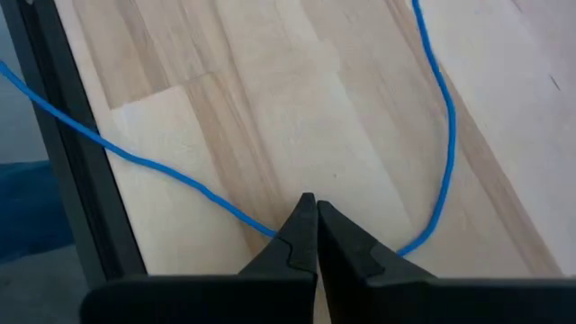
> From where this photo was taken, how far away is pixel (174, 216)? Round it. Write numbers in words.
Ten centimetres.
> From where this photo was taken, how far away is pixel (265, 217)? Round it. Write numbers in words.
Eleven centimetres.
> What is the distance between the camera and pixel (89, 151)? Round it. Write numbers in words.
Eleven centimetres.
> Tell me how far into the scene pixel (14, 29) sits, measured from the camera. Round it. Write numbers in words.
Eleven centimetres.
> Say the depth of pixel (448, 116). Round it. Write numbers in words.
Twelve centimetres.
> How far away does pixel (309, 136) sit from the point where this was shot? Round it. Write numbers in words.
Eleven centimetres.
